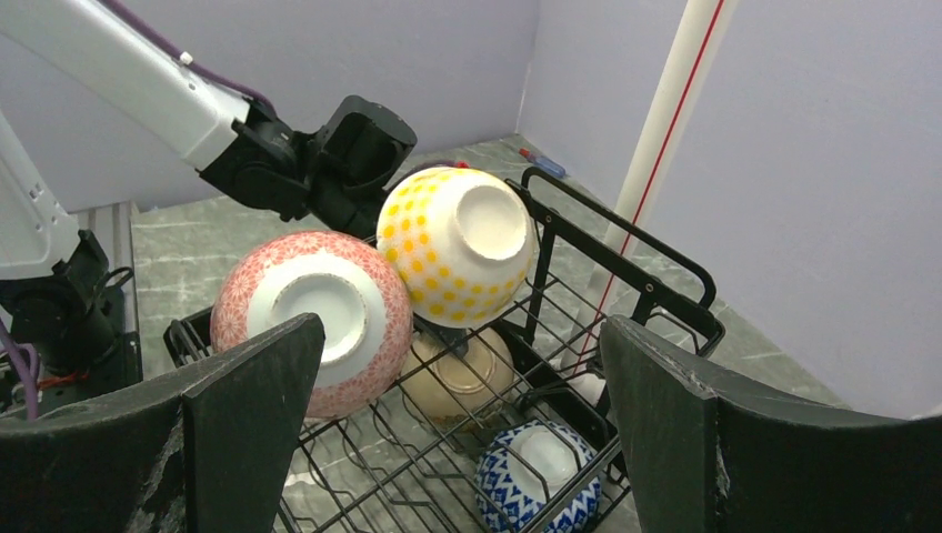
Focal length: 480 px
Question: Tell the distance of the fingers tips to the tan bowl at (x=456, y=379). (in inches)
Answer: 11.0 in away.

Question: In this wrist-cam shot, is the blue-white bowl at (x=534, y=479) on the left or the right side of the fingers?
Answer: Right.

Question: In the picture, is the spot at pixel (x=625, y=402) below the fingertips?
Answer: Yes.

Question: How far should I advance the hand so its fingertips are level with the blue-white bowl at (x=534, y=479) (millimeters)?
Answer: It's 37 mm.

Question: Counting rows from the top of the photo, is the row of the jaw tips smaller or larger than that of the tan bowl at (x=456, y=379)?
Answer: The row number is smaller for the jaw tips.

